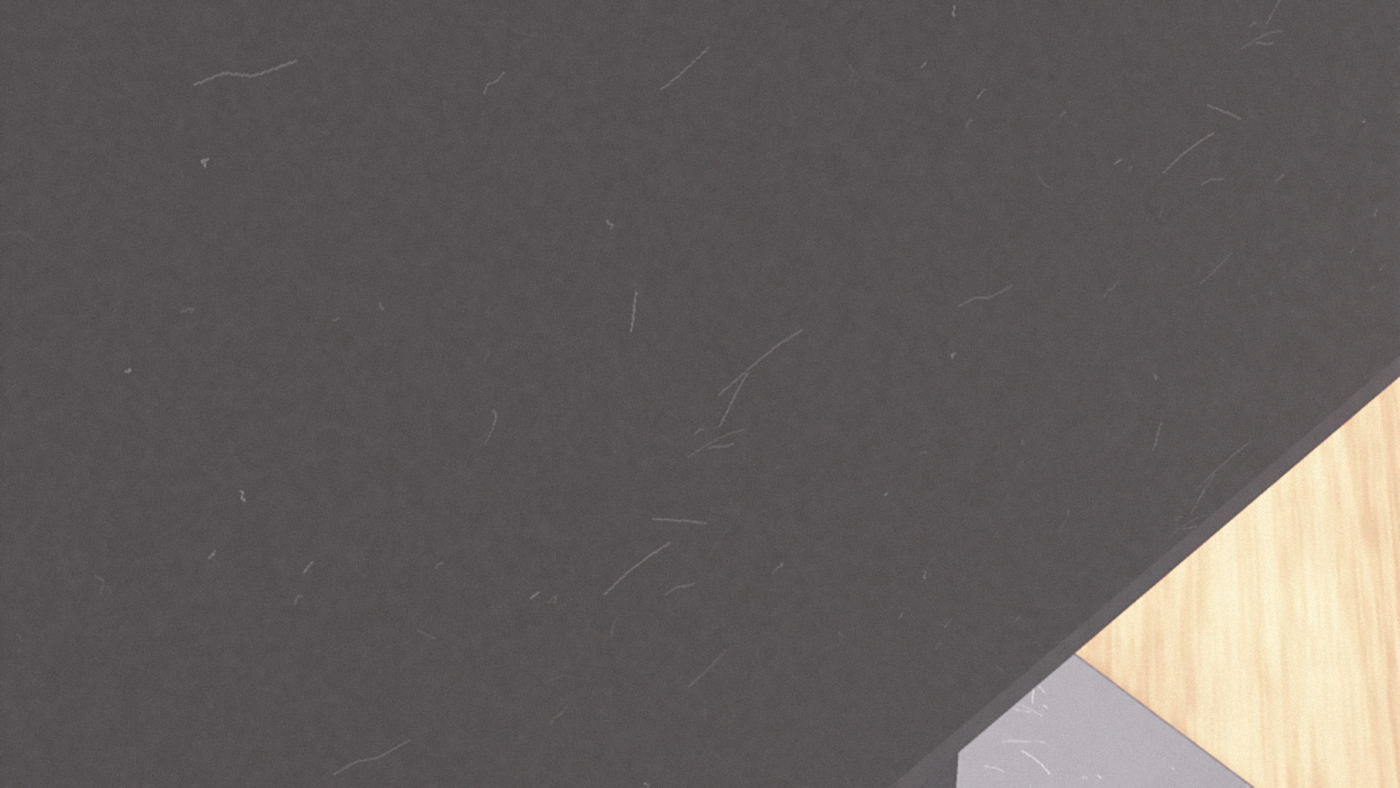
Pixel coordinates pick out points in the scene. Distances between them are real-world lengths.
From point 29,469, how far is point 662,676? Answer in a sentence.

I get 18.4 cm.

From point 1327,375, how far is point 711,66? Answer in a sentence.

I get 30.2 cm.

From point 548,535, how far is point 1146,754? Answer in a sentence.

I get 32.3 cm.

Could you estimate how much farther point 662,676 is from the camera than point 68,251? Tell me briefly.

About 17.6 cm further away.

